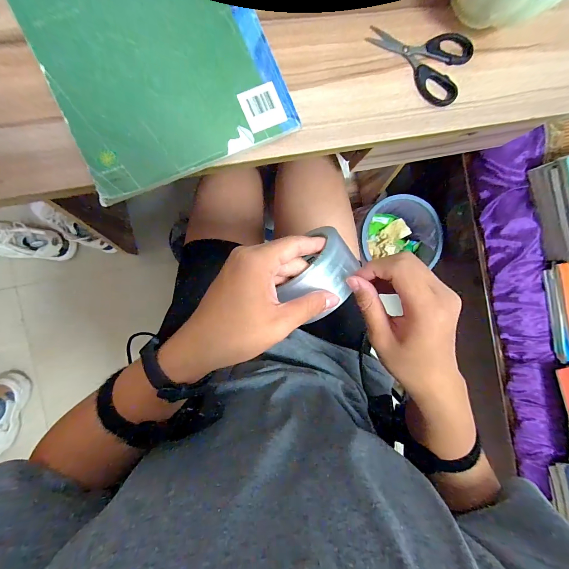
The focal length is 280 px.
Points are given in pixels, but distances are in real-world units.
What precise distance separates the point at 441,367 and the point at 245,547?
197 millimetres

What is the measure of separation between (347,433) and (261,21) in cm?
42.4

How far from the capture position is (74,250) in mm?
916

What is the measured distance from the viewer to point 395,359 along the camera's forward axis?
0.24m

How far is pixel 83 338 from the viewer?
1.03 metres

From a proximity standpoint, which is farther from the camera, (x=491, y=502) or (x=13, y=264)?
(x=13, y=264)

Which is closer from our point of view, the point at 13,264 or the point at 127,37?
the point at 127,37

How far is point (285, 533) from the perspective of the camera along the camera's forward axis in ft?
0.64

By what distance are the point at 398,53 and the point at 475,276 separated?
0.63m

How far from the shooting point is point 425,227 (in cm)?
84.2

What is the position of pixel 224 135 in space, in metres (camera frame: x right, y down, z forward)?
(-0.060, -0.148, 0.278)

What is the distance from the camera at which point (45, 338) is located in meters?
0.98

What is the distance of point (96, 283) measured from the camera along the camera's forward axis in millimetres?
991

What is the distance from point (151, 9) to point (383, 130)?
0.843 ft

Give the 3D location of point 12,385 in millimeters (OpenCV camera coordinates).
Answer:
(-889, 329, 916)

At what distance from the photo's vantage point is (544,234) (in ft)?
2.07

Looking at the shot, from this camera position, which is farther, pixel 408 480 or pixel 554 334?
pixel 554 334

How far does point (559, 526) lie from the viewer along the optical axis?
0.26 metres

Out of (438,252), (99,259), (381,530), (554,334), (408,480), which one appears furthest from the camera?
(99,259)

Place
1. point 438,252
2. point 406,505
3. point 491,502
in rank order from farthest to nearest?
point 438,252, point 491,502, point 406,505

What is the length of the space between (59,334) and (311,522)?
45.10 inches

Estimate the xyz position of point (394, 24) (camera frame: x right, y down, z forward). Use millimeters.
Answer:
(117, -277, 299)

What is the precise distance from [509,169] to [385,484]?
70.3 centimetres
